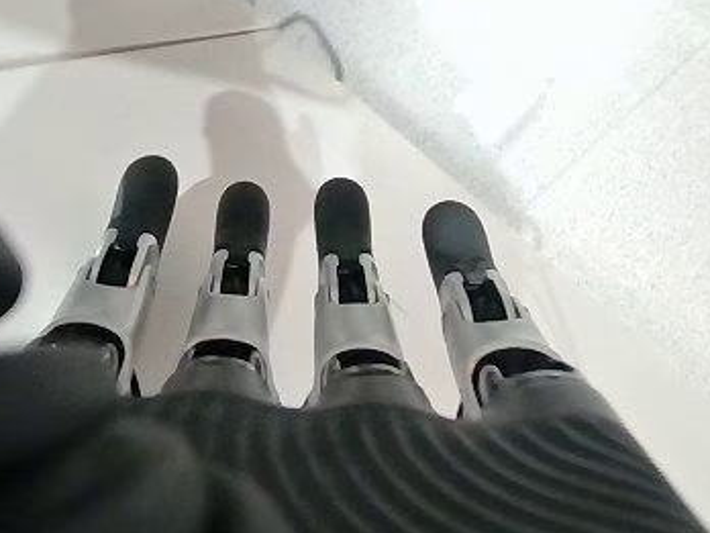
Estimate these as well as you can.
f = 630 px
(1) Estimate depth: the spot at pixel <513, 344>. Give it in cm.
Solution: ~9.9 cm
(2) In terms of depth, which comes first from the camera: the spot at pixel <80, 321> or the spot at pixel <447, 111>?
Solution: The spot at pixel <80, 321>
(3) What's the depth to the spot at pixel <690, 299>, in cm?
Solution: ~64.0 cm
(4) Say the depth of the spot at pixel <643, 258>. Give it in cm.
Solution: ~63.2 cm
